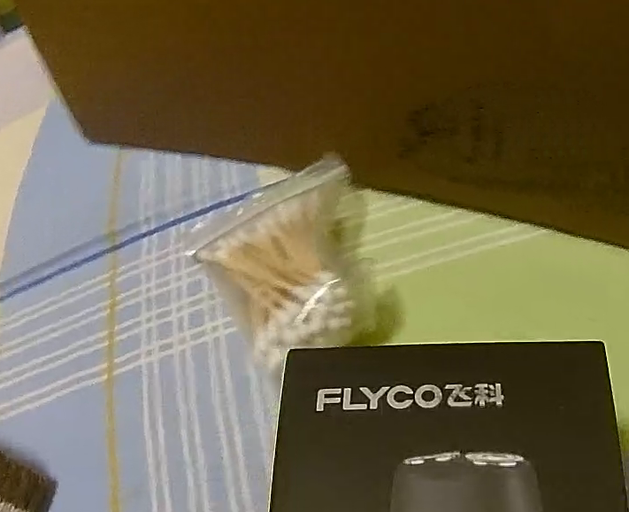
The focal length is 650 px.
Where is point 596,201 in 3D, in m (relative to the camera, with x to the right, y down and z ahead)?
(0.100, -0.023, 0.225)

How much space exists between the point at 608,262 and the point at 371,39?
0.120 metres

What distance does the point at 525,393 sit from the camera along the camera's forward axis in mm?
127

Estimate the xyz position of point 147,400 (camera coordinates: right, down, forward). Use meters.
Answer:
(-0.065, 0.052, 0.244)

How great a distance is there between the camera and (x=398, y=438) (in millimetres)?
126

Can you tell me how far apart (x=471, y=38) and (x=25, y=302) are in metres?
0.233

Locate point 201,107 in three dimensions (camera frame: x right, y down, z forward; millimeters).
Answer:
(-54, -70, 303)

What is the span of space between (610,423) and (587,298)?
0.368 ft

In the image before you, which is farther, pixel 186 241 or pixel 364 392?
pixel 186 241

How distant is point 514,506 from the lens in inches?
4.30

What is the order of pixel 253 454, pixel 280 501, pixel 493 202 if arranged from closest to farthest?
pixel 280 501, pixel 253 454, pixel 493 202

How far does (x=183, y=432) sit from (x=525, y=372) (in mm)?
140

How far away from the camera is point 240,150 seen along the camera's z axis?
1.029 feet

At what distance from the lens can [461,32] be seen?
20.3 centimetres

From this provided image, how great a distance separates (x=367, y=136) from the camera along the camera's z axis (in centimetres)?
26.4

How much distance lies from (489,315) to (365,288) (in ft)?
0.160

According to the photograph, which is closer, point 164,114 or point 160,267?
point 160,267

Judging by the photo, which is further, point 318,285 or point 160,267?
point 160,267

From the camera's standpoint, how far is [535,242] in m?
0.247

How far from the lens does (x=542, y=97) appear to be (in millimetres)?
205

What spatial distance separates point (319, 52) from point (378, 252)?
0.269ft

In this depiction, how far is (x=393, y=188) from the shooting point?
0.280 m

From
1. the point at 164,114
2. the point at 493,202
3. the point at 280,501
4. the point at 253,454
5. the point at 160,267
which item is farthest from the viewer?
the point at 164,114
